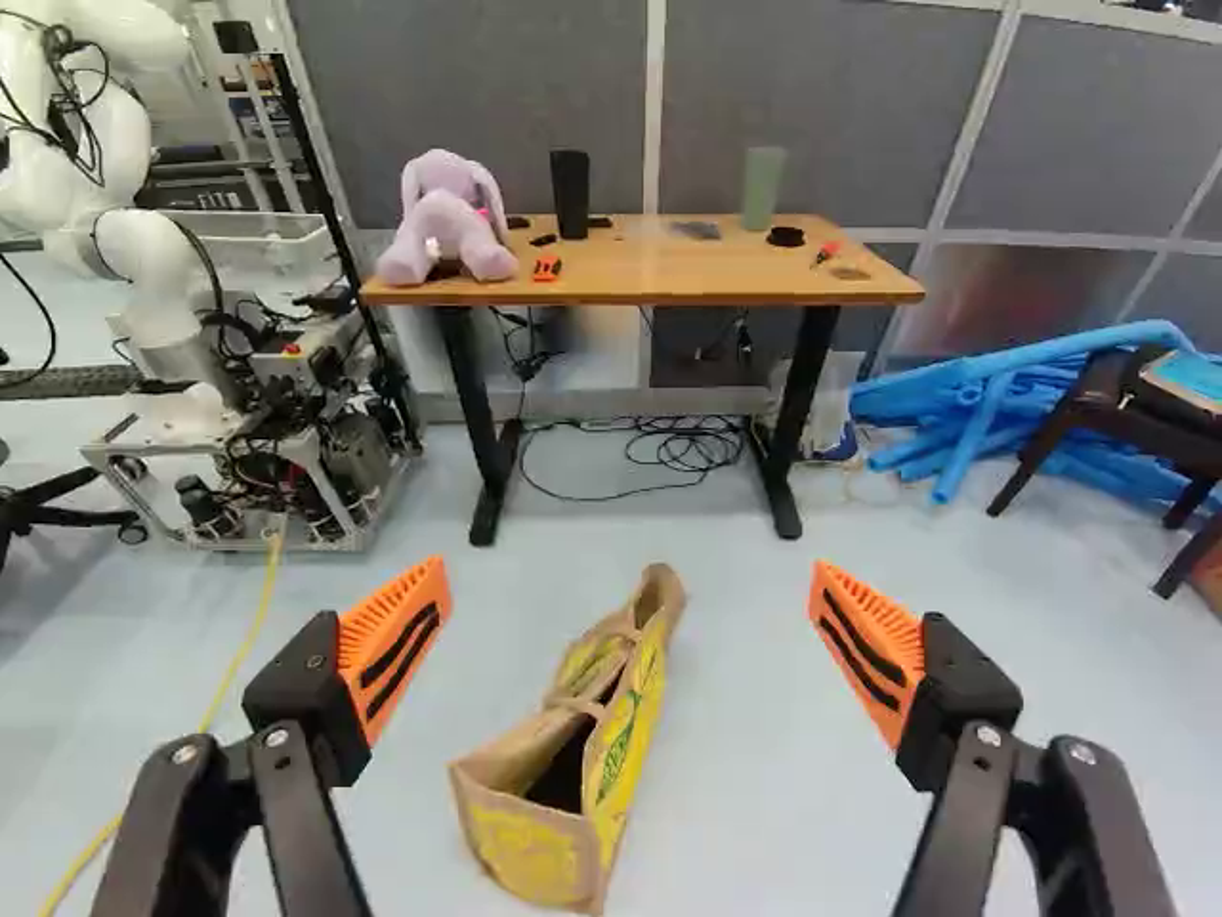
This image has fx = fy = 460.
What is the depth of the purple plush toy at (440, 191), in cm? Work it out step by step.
Actual size ≈ 20.7 cm
Edge pixels: (438, 149), (445, 260)
Size in pixels = sqrt((445 - 438)^2 + (260 - 149)^2) = 111 px
Distance = focal length * actual size / size in pixels = 460 * 20.7 / 111 = 85.8 cm
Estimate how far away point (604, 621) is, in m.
0.924
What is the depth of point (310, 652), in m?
0.127
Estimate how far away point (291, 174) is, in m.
2.654
